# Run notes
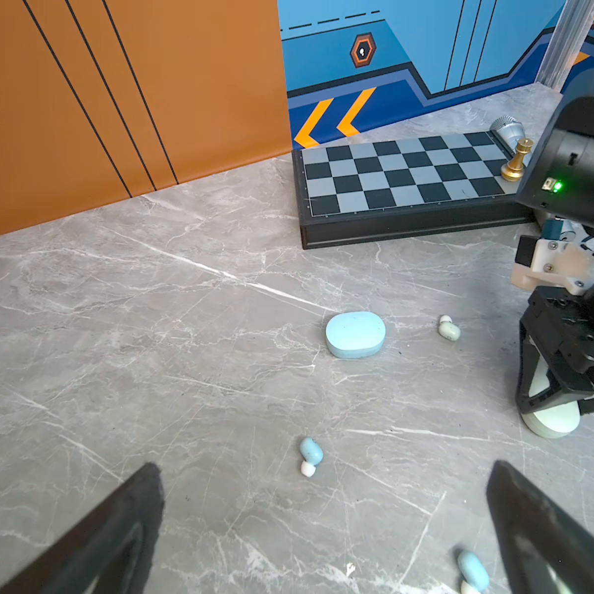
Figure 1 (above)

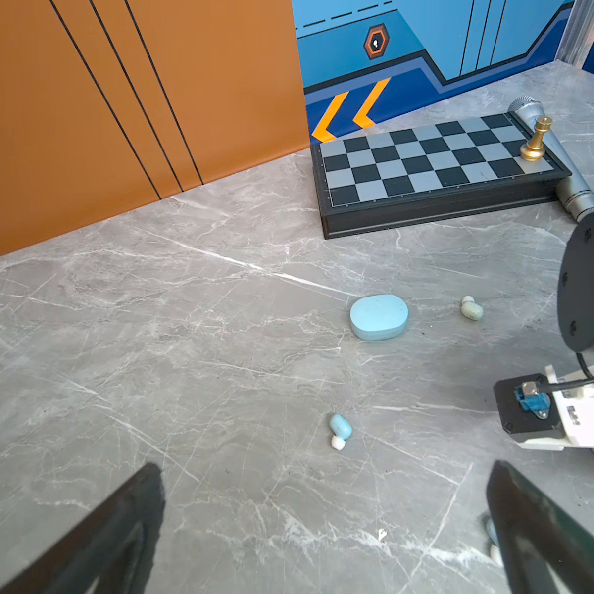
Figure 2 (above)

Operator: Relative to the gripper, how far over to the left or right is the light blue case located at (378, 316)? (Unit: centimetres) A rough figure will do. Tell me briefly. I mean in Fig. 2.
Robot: Should be 6 cm right.
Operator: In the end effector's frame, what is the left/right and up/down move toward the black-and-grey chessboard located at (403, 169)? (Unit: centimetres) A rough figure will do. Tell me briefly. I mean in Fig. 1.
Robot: Approximately 11 cm right and 2 cm up.
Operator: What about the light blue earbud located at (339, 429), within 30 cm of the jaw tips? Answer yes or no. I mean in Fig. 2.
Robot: yes
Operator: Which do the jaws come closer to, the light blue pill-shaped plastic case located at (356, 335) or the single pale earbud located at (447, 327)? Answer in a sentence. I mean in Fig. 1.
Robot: The light blue pill-shaped plastic case is the closer one.
